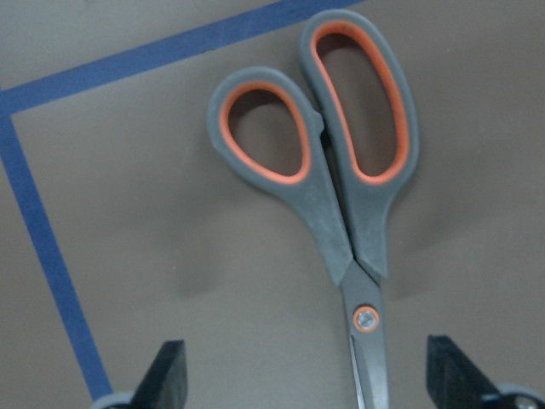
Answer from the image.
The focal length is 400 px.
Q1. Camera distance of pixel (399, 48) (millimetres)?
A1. Looks like 167 mm.

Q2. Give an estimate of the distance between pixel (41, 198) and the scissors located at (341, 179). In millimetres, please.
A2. approx 132 mm

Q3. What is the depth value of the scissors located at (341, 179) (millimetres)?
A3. It's 162 mm away.

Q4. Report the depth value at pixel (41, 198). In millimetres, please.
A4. The camera is 175 mm from pixel (41, 198).

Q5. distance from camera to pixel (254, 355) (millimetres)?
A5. The camera is 181 mm from pixel (254, 355).

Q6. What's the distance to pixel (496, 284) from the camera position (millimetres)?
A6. Its depth is about 177 mm.

